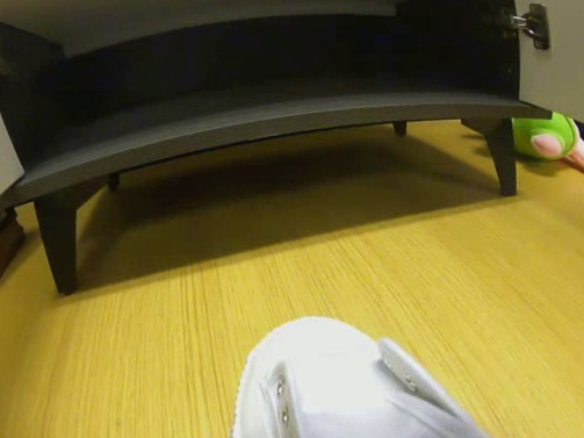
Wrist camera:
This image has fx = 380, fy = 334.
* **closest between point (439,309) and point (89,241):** Point (439,309)
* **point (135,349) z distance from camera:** 23 cm
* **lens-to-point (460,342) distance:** 20 cm
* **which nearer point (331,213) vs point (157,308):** Point (157,308)
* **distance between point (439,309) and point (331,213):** 17 cm
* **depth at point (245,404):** 16 cm
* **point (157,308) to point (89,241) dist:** 19 cm
